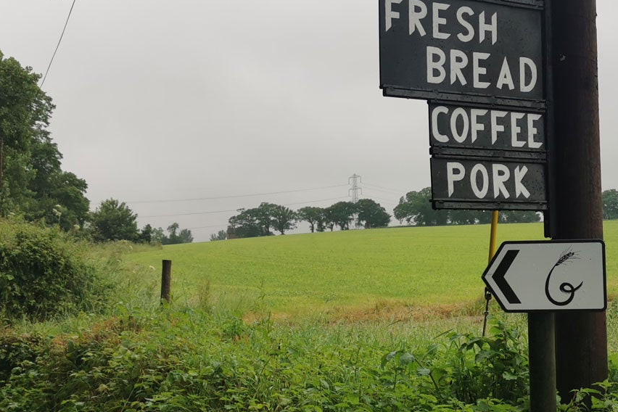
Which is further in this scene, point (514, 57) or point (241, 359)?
point (241, 359)

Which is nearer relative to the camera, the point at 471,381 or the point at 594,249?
the point at 594,249

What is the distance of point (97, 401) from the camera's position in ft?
21.8

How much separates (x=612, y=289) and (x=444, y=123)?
17.7 meters

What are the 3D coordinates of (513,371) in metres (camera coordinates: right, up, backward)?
(1.34, -1.09, -4.34)

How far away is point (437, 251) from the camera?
134 ft

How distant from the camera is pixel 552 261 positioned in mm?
3514

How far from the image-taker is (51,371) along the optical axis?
842cm

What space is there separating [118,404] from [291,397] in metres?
1.97

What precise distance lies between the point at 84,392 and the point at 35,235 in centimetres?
1183

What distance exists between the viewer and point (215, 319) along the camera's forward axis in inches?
369

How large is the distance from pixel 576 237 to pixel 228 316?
696cm

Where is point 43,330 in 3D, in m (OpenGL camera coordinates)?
(-4.36, -2.13, -12.36)

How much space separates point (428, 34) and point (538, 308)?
159 cm

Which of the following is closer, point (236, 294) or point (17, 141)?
point (236, 294)

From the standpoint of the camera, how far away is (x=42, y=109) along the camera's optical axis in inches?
1631

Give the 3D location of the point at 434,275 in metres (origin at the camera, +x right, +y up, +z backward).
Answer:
(5.51, -3.02, -29.47)

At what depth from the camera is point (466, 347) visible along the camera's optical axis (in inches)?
178

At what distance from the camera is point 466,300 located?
20278mm

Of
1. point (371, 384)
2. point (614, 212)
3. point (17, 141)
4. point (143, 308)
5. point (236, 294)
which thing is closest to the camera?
point (371, 384)

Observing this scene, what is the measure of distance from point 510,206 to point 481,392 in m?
1.43

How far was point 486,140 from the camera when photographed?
377 centimetres

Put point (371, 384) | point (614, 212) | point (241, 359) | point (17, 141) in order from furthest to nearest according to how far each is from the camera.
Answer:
1. point (614, 212)
2. point (17, 141)
3. point (241, 359)
4. point (371, 384)
